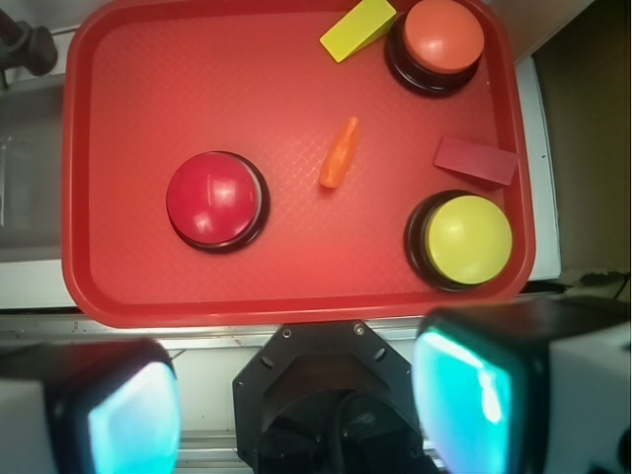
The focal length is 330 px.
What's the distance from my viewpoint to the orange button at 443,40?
Along the camera's viewing axis, the orange button at 443,40 is 25.3 cm out.
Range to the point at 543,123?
The point at 543,123 has a depth from the camera of 29.7 cm.
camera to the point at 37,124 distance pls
In this image, the depth of the point at 37,124 is roughly 28.6 cm.
